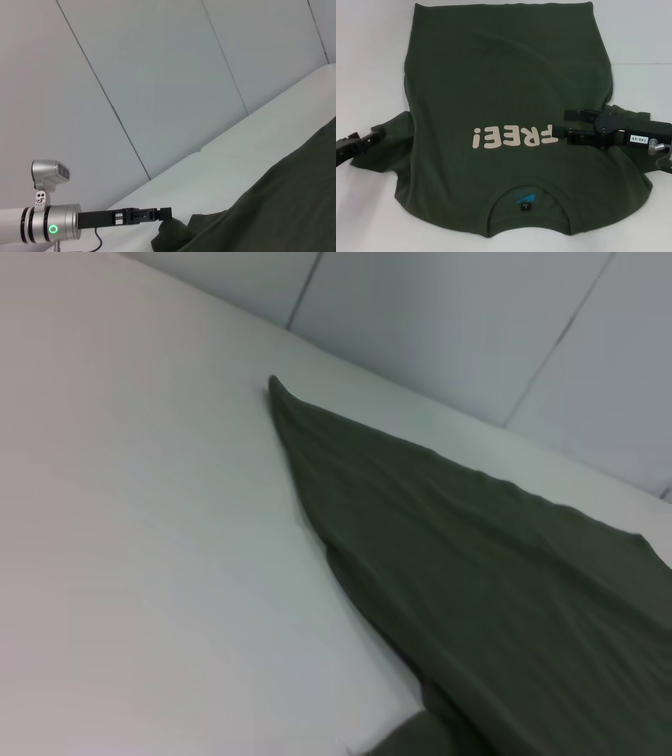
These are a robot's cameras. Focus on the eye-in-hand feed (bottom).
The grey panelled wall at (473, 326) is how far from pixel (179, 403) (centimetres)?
Around 61.0 centimetres, point to point.
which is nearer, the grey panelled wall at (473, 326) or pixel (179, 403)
I'd say pixel (179, 403).
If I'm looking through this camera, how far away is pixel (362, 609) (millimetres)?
Depth: 346 millimetres.
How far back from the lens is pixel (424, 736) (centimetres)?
Its depth is about 27.7 centimetres.
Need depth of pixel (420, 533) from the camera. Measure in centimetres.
Roughly 49.0 centimetres from the viewpoint.
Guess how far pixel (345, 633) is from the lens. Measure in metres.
About 0.322 metres from the camera.
